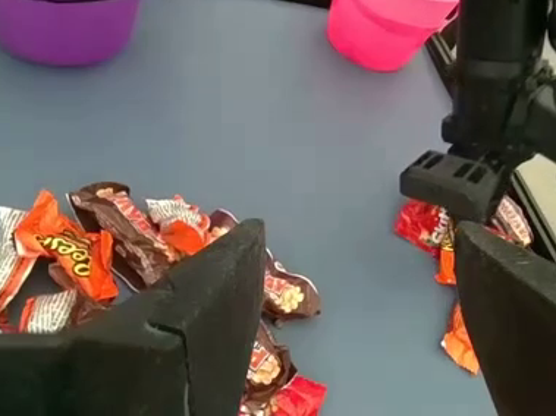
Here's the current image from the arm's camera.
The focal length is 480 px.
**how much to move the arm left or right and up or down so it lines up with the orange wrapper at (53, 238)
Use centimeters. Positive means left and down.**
[16.2, 8.2]

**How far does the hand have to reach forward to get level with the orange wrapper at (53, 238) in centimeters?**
13.8

